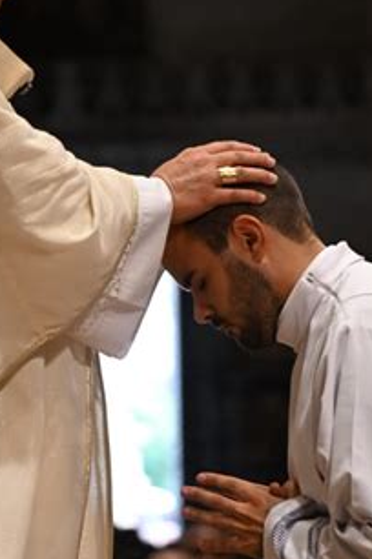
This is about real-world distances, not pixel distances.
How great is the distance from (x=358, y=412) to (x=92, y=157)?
440 inches

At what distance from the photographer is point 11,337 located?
11.4ft

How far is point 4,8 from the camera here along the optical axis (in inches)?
588

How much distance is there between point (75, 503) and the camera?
11.5 feet

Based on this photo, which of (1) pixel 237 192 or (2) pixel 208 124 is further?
(2) pixel 208 124

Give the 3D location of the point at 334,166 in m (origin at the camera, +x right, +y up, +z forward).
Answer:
(0.98, 0.74, 14.03)

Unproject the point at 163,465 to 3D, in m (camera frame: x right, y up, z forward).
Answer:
(-0.15, -1.26, 14.43)

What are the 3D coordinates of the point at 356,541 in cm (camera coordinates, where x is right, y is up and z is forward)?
(26, -40, 327)

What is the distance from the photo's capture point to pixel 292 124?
14.2m

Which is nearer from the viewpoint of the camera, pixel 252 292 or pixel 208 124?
pixel 252 292

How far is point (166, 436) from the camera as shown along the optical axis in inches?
567

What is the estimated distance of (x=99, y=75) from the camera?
14656 millimetres

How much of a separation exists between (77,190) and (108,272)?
144mm

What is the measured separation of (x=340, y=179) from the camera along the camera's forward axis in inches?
551

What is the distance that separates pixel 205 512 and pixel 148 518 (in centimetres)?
1071

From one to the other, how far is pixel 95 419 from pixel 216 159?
490mm

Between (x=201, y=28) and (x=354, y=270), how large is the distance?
1149 centimetres

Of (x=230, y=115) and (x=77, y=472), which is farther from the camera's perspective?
(x=230, y=115)

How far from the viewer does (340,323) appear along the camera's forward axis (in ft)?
11.3

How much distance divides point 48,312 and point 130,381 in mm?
10983

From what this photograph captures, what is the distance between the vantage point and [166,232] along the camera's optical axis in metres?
3.58
